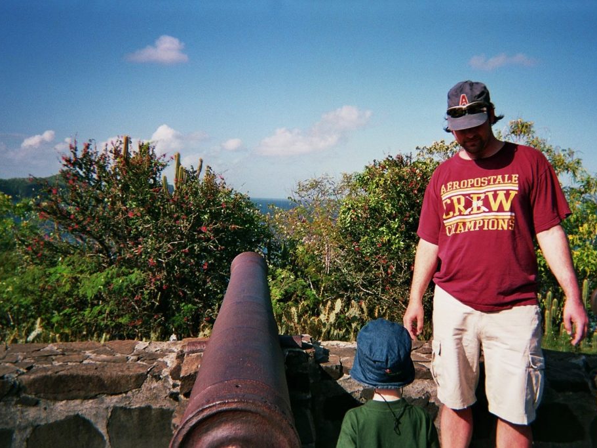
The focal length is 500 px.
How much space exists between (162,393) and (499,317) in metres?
2.07

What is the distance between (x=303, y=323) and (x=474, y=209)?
11.4 ft

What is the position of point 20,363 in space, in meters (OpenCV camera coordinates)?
(-1.81, 0.90, 3.30)

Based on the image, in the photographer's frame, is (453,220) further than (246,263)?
No

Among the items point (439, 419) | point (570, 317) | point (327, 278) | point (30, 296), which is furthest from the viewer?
point (327, 278)

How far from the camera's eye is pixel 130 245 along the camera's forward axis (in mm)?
6099

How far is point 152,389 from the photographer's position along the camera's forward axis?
3.15 m

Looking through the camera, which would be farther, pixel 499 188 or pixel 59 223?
pixel 59 223

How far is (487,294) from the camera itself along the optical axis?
2.44 metres

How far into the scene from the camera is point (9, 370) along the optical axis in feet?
10.5

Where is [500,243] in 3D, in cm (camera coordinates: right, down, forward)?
(99, 10, 242)

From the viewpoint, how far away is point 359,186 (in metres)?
7.14

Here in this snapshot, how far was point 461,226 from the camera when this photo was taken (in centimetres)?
253

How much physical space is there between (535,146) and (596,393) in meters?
9.27

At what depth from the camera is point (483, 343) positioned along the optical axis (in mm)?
2528

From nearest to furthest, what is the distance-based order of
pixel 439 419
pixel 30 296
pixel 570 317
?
pixel 570 317
pixel 439 419
pixel 30 296

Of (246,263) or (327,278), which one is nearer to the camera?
(246,263)

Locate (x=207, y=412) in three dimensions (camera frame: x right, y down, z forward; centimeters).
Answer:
(-28, 57, 153)

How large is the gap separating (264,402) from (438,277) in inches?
56.4

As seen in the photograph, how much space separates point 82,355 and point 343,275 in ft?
12.9

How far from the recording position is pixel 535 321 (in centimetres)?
239

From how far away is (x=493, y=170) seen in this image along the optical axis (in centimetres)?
249

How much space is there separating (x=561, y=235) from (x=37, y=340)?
15.8 ft
